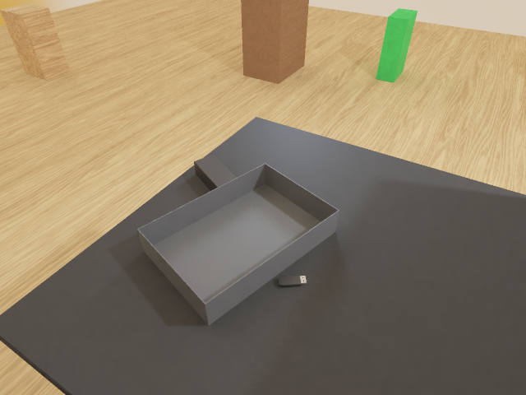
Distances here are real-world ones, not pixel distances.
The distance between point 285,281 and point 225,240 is 5.6 inches.
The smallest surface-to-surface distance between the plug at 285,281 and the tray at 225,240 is 0.3 inches.
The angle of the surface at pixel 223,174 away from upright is 90 degrees.
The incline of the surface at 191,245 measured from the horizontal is 0 degrees.
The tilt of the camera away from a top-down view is 50 degrees.
